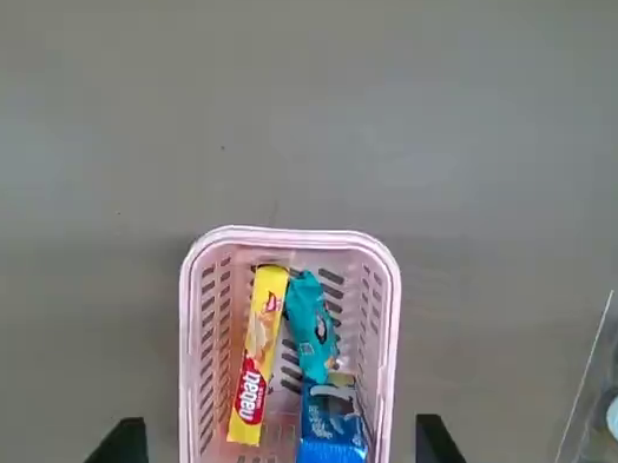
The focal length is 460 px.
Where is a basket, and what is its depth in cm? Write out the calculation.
Position in the image: (291, 233)
Edge pixels: (180, 367), (394, 377)
Size in the image = √((394 − 180)² + (377 − 367)²) = 214 px
Actual size ≈ 19.8 cm
Distance = focal length × actual size ÷ size in the image = 460 × 19.8 ÷ 214 = 42.6 cm
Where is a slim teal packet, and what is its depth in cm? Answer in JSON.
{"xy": [311, 328], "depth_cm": 52.0}
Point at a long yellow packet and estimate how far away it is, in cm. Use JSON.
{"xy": [252, 357], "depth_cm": 47.8}
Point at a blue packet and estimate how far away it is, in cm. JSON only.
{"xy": [327, 461], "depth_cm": 40.2}
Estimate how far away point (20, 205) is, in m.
0.556
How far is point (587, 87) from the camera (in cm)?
52.8
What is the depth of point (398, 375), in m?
0.579
